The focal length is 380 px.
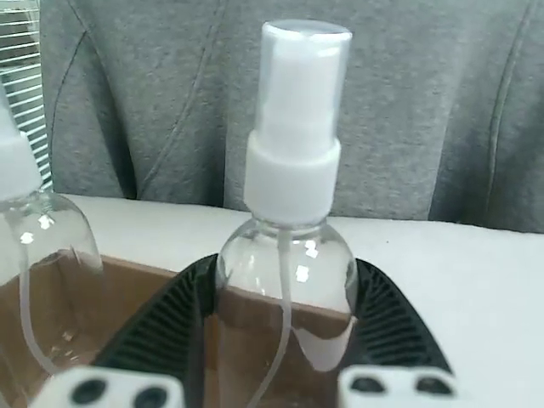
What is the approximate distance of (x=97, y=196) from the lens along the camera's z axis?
15.42 inches

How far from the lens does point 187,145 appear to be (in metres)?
0.347

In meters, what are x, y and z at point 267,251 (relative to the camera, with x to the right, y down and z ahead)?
(-0.003, 0.014, 0.111)

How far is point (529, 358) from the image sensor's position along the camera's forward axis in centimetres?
19.7

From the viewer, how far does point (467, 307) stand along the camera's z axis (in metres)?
0.229

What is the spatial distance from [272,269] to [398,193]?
230 mm

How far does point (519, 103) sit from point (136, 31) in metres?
0.307

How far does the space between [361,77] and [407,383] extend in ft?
0.777

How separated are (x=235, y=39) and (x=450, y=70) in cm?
15.6

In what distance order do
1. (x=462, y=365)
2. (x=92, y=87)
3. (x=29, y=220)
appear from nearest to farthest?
(x=29, y=220), (x=462, y=365), (x=92, y=87)

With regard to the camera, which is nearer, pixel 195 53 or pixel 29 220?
pixel 29 220

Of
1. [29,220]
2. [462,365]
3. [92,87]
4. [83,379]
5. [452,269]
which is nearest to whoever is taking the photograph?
[83,379]

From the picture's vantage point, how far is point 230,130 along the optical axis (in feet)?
0.991

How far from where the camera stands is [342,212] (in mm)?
321

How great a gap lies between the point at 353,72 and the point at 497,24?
0.106 meters

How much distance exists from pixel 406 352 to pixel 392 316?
0.014m

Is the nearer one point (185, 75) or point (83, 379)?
point (83, 379)

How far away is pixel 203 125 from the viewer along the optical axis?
1.084 ft

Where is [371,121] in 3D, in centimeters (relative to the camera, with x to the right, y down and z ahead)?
(6.9, -6.2, 28.8)

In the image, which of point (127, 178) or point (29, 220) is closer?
point (29, 220)

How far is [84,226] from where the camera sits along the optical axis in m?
0.153

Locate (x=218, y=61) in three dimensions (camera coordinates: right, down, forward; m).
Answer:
(-0.045, -0.106, 0.286)

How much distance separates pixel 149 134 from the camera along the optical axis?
1.148ft
